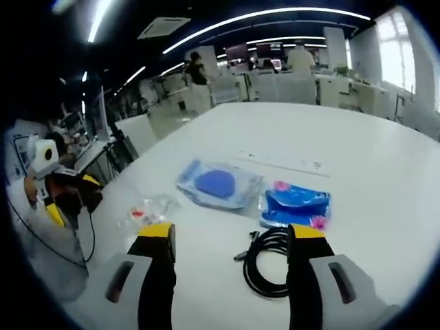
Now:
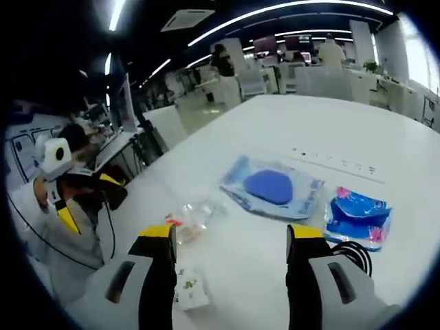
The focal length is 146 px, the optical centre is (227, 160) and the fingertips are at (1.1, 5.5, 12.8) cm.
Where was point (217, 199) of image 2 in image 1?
[172, 195]
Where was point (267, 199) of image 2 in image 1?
[212, 194]
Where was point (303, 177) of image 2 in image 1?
[244, 174]
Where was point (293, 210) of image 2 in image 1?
[233, 202]
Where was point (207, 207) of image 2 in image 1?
[163, 202]
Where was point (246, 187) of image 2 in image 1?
[196, 184]
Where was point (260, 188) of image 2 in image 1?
[207, 185]
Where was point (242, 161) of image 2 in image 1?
[195, 163]
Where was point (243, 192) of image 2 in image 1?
[194, 189]
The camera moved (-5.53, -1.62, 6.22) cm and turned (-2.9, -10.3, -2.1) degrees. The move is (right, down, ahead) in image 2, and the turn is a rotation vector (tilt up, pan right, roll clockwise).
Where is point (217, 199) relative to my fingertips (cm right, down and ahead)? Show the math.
Same point in image 1: (172, 195)
Lens distortion: too large to triangulate
Estimated depth ≈ 31.9 cm
Right of the camera ≈ -2.4 cm
Down from the camera ≈ 8.6 cm
Offset = (right, down, depth) - fingertips = (-2.4, 8.6, 31.9) - (1.1, 5.5, 12.8) = (-3.5, 3.1, 19.1) cm
Is that point where the fingertips would close? no
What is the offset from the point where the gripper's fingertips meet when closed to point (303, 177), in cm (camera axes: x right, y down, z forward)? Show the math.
Same point in image 1: (244, 174)
Lens distortion: too large to triangulate
Estimated depth ≈ 27.4 cm
Right of the camera ≈ 15.8 cm
Down from the camera ≈ 3.4 cm
Offset = (right, down, depth) - fingertips = (15.8, 3.4, 27.4) - (1.1, 5.5, 12.8) = (14.7, -2.1, 14.6) cm
Is that point where the fingertips would close? no
